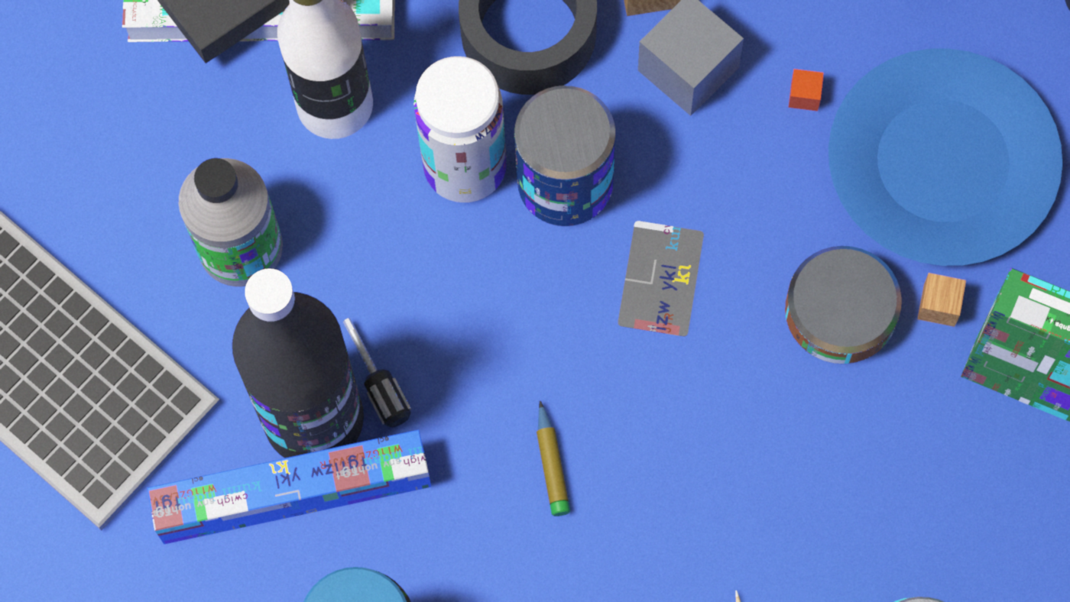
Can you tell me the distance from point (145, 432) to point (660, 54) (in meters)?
0.48

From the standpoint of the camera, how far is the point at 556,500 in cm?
191.8

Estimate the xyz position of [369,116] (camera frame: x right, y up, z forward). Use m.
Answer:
(-0.129, 0.144, 2.029)

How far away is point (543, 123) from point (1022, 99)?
15.23 inches

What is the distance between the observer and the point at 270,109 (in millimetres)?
2034

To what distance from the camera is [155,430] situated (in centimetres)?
193.6

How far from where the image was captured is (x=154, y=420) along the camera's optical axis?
1.94 metres

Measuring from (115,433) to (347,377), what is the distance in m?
0.22

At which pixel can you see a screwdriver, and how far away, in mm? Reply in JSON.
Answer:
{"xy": [381, 386], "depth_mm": 1938}

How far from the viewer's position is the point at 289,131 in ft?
6.65

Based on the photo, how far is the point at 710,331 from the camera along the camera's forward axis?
1.97 metres

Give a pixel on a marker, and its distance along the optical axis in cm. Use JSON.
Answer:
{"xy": [552, 464], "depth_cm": 192.6}

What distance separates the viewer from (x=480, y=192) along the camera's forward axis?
1.99 m

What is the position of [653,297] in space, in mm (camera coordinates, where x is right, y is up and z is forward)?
(90, 3, 1980)

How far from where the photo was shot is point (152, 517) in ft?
6.19

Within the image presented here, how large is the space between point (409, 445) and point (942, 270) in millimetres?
431
